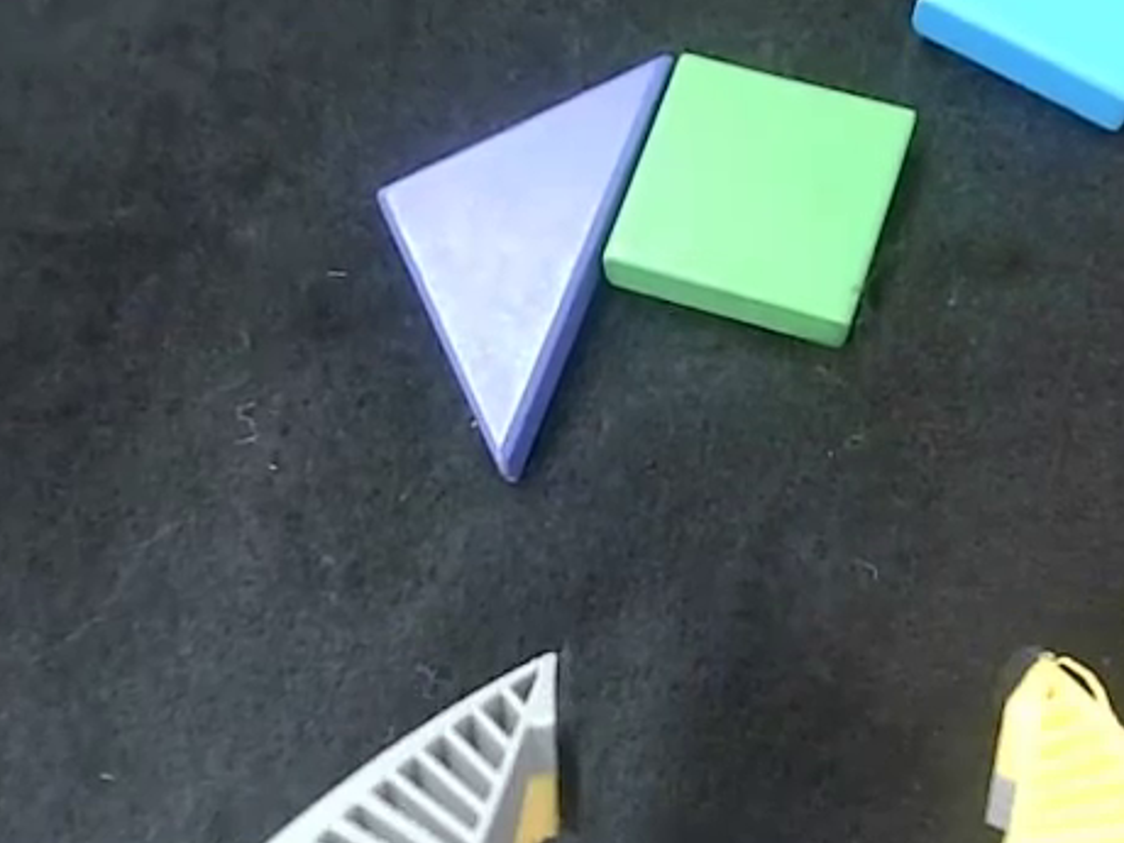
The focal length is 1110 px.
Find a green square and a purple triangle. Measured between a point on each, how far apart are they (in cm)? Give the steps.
Green square: at (761, 196), depth ≈ 16.1 cm
Purple triangle: at (507, 252), depth ≈ 16.5 cm
Gap in the image plane ≈ 3.8 cm
Depth gap = 16.5 − 16.1 = 0.4 cm
Straight-line distance = √(gap in the image plane² + depth gap²) = √(3.8² + 0.4²) = 3.8 cm
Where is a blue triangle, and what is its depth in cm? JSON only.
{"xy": [1078, 23], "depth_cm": 16.4}
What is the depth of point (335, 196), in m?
0.174
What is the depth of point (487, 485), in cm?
16.5
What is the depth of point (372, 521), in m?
0.165
